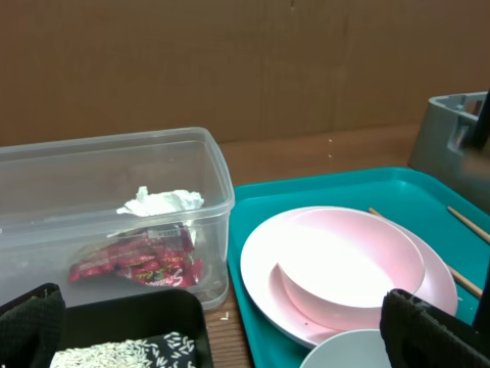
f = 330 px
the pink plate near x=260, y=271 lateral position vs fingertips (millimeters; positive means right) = 34
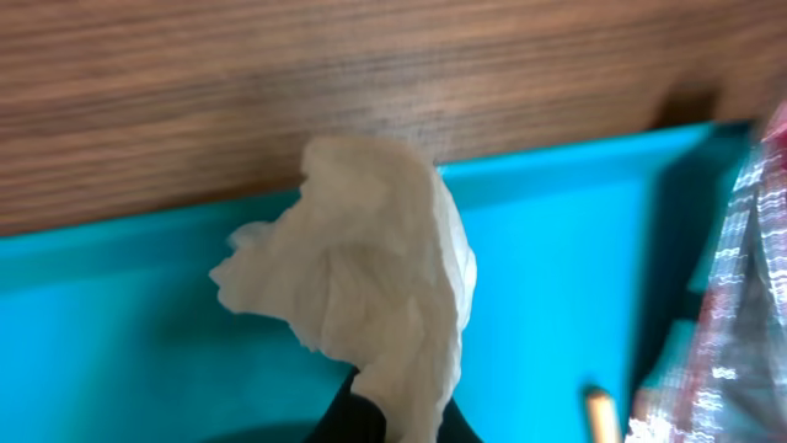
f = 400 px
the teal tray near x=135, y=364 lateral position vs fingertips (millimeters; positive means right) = -72
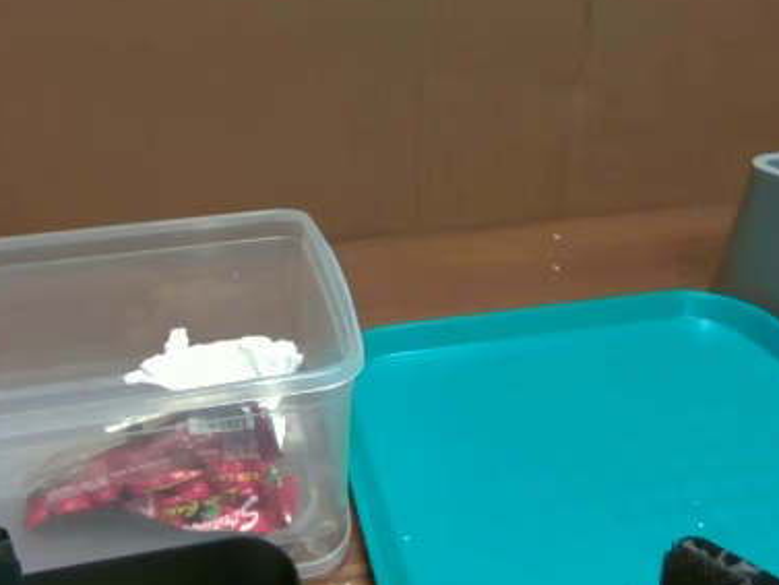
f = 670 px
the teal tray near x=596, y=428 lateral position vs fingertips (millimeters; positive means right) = 142
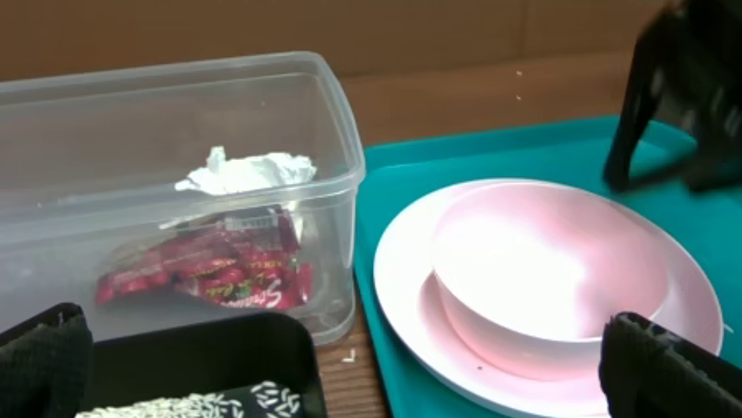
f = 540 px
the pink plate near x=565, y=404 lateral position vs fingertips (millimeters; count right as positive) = 101
